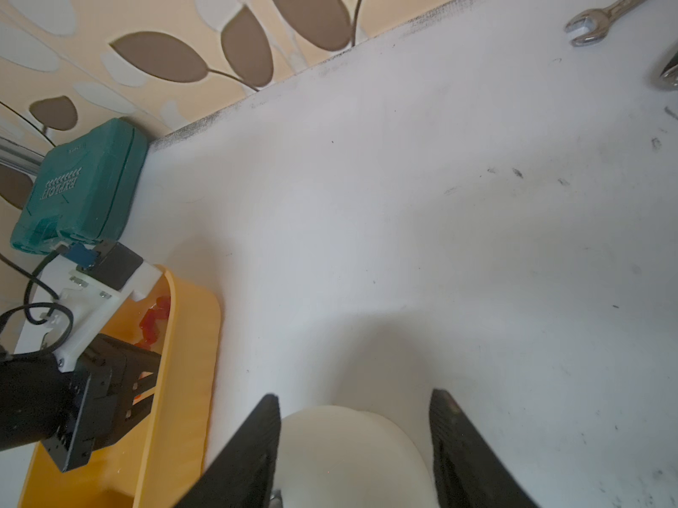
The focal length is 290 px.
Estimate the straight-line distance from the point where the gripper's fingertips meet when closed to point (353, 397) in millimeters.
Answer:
148

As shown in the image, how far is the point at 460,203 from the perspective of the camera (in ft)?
0.775

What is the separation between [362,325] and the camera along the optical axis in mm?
246

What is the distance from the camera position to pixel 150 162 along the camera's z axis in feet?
1.648

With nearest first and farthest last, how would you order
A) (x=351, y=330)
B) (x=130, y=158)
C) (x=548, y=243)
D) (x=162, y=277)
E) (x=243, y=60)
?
(x=548, y=243), (x=351, y=330), (x=162, y=277), (x=243, y=60), (x=130, y=158)

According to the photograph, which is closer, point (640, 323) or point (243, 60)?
point (640, 323)

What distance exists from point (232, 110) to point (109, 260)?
0.283 metres

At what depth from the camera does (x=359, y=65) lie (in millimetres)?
342

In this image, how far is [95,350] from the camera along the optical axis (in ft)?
0.823

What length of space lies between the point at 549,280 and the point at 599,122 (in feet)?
0.402

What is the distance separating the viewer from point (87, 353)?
9.64 inches

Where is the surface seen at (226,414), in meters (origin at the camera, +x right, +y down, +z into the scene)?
(-0.108, 0.145, 0.283)

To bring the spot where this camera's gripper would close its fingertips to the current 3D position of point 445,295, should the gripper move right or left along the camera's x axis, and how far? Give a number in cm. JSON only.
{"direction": "right", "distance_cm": 8.0}

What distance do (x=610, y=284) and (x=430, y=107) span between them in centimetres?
20.3

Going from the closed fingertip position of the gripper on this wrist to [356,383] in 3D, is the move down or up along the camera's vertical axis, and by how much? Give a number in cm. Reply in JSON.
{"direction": "down", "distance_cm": 4.9}

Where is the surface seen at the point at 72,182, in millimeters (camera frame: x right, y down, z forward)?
(-424, -107, 469)

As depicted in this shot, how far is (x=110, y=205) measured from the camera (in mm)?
452

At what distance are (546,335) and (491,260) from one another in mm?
58

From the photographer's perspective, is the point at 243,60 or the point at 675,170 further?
the point at 243,60

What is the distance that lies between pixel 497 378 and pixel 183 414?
25.6 centimetres

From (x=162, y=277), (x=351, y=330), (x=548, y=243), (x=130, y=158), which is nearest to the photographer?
(x=548, y=243)

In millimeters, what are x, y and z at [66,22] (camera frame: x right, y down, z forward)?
(-337, -267, 362)

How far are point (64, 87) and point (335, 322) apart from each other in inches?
21.18

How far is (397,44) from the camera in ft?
1.064

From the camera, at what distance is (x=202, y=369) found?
280mm

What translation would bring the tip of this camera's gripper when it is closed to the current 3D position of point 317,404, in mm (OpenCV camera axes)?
(-22, 70, 149)

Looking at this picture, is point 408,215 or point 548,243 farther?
point 408,215
